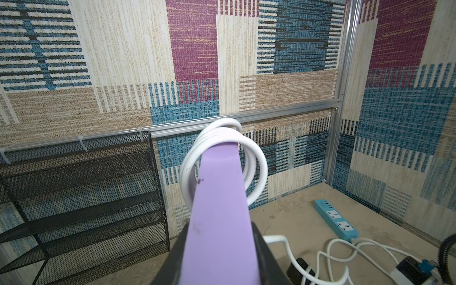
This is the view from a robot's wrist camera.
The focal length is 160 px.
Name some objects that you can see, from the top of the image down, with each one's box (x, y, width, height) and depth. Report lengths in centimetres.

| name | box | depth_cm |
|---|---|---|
| black mesh shelf | [0, 132, 150, 45] | 41.0 |
| black mesh shelf | [0, 191, 159, 52] | 37.8 |
| blue power strip | [314, 200, 45, 42] | 51.9 |

